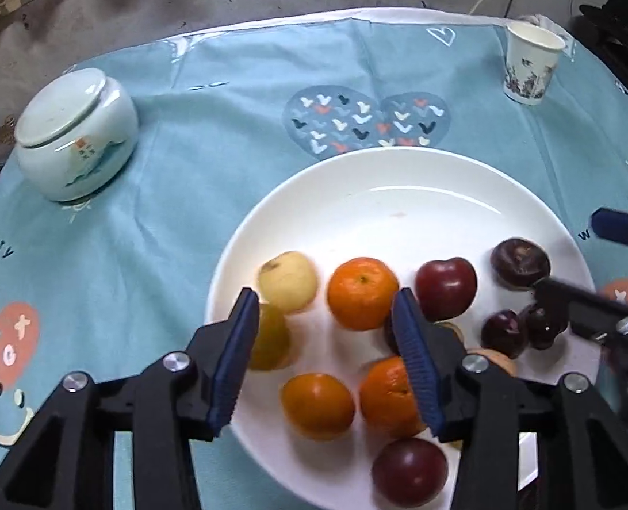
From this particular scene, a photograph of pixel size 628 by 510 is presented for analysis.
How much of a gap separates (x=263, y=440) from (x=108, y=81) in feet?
1.079

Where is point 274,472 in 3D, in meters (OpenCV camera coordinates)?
(-0.021, 0.113, 0.157)

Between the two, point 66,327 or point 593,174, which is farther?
point 593,174

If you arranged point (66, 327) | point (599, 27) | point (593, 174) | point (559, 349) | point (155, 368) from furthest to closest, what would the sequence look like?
point (599, 27) > point (593, 174) > point (66, 327) > point (559, 349) > point (155, 368)

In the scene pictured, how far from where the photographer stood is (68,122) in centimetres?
22.8

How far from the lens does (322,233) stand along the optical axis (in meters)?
0.251

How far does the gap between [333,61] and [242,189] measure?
0.663 feet

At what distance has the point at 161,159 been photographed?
303 mm

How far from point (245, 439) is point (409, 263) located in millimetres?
157

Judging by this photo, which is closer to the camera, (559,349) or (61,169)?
(559,349)

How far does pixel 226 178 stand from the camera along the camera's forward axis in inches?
11.32

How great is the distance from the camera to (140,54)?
0.400m

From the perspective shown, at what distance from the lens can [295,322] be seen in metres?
0.224

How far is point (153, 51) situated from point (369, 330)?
0.458 m

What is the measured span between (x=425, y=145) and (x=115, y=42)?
0.948 metres

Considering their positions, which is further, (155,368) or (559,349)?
(559,349)

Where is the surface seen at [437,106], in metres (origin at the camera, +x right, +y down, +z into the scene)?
(0.127, -0.149, 0.322)

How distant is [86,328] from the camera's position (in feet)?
0.733

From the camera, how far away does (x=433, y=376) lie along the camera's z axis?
0.254ft

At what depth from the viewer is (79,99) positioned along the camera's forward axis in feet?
0.780

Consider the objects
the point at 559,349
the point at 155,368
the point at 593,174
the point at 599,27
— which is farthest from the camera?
the point at 599,27

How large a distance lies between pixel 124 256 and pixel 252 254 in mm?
112

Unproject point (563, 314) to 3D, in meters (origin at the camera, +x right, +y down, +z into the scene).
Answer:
(0.100, 0.028, 0.116)
